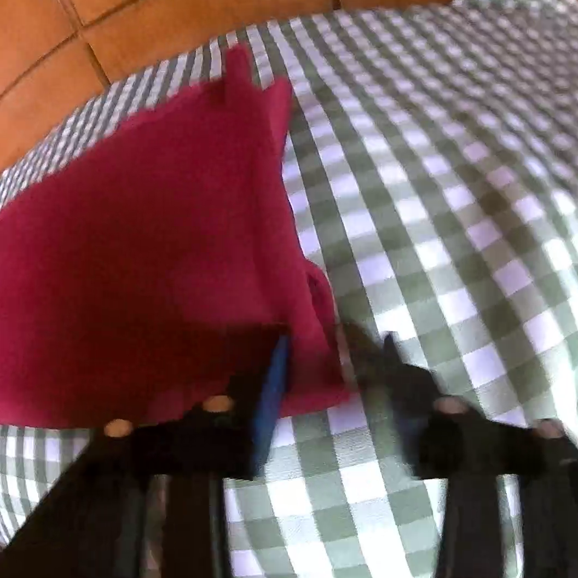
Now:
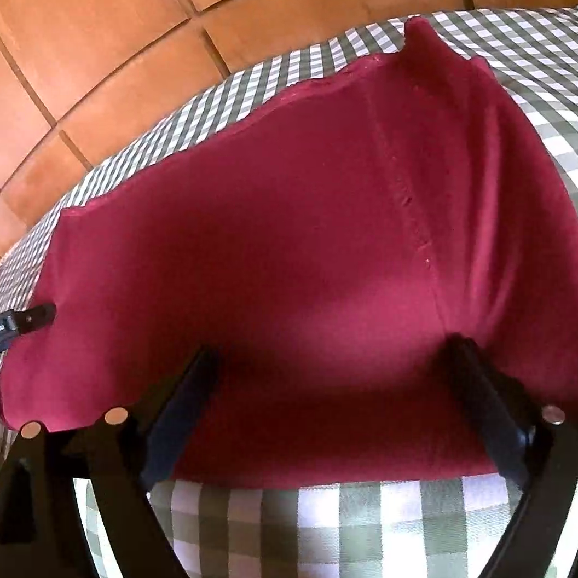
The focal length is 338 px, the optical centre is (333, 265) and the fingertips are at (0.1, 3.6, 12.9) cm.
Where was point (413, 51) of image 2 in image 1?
[224, 78]
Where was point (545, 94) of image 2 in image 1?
[350, 101]
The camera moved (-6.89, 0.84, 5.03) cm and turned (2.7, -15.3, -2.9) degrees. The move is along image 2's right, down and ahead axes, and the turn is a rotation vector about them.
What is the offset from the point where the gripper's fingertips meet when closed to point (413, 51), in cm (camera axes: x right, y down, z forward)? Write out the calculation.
Same point in image 1: (224, 78)
Lens distortion: too large to triangulate
Estimated depth ≈ 17.5 cm
Right of the camera ≈ 5.0 cm
Down from the camera ≈ -13.3 cm
From the fingertips = (right, down, depth) - fingertips = (5.0, -13.3, 17.5) - (0.1, 3.6, 12.9) = (4.9, -16.9, 4.6) cm
Would closing now pinch that exact spot? no
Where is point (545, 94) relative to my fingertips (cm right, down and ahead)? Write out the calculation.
Same point in image 1: (350, 101)
Lens distortion: too large to triangulate
Estimated depth ≈ 18.6 cm
Right of the camera ≈ 15.4 cm
Down from the camera ≈ -12.4 cm
From the fingertips = (right, down, depth) - fingertips = (15.4, -12.4, 18.6) - (0.1, 3.6, 12.9) = (15.3, -16.0, 5.7) cm
Would closing now pinch that exact spot? no
